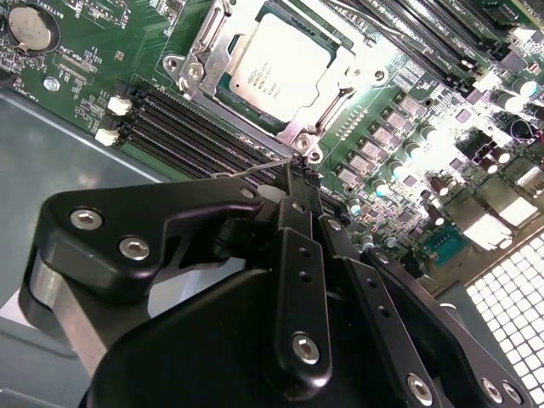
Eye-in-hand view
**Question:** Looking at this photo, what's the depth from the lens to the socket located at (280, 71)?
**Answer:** 17.0 centimetres

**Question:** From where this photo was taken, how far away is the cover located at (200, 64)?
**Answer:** 17.2 centimetres

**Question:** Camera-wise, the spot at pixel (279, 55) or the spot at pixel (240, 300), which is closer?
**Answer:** the spot at pixel (240, 300)

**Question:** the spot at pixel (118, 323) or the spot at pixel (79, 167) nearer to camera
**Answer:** the spot at pixel (118, 323)

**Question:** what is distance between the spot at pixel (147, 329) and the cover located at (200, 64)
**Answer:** 14.6 centimetres

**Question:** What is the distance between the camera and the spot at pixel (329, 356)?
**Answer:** 6.5 centimetres

